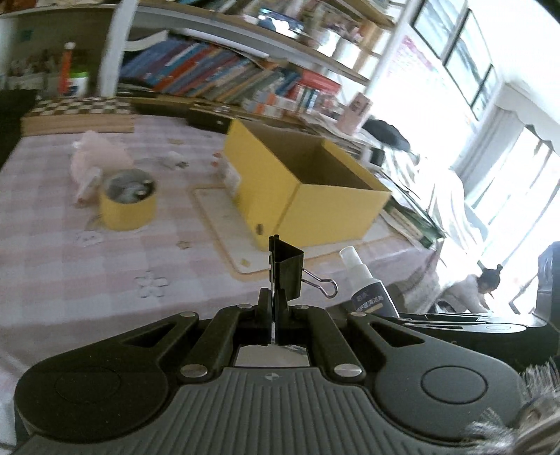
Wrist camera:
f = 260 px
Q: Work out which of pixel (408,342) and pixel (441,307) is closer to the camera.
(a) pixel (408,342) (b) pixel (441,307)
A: (a) pixel (408,342)
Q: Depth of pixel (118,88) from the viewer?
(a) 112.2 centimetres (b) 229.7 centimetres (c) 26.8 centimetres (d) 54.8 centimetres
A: (d) 54.8 centimetres
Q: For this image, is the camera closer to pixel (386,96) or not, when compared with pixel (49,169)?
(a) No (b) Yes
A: (a) No
